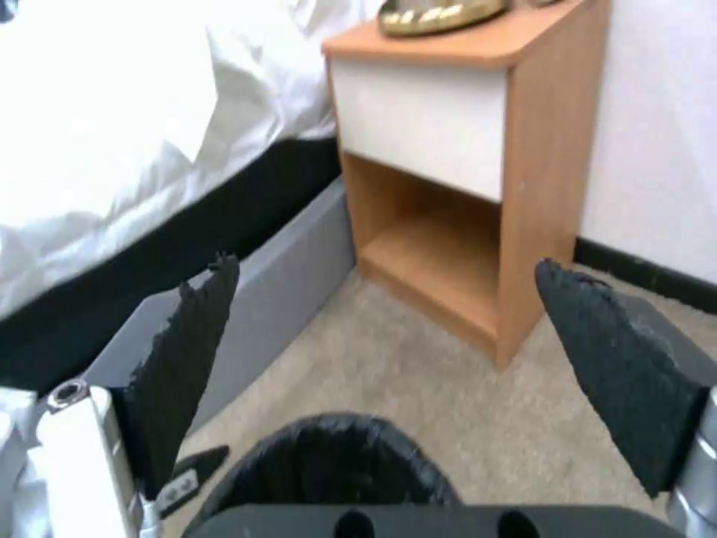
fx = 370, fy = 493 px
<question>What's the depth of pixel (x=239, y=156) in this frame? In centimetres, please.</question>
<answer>Estimated at 65.1 cm.</answer>
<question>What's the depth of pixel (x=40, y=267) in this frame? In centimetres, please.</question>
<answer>Estimated at 51.8 cm.</answer>
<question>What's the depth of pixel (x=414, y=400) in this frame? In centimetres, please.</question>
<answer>Estimated at 68.8 cm.</answer>
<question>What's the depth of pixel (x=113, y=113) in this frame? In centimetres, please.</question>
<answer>Estimated at 52.6 cm.</answer>
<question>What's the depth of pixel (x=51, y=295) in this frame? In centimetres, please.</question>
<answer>Estimated at 55.3 cm.</answer>
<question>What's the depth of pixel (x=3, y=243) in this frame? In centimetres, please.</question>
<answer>Estimated at 47.8 cm.</answer>
